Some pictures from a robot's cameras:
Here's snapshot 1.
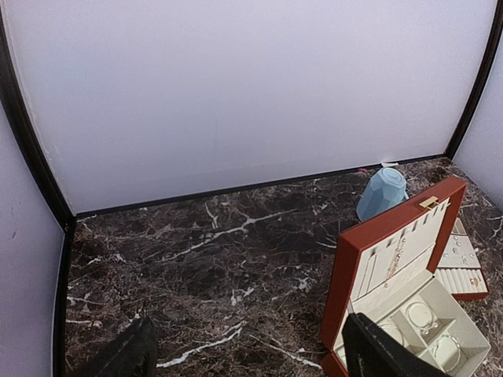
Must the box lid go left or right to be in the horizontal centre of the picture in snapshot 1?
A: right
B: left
B
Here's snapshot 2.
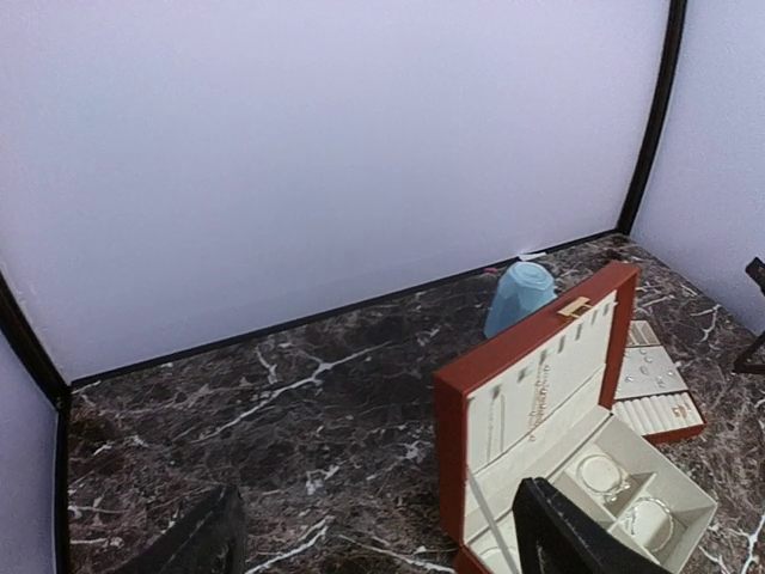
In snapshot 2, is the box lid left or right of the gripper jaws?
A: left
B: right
B
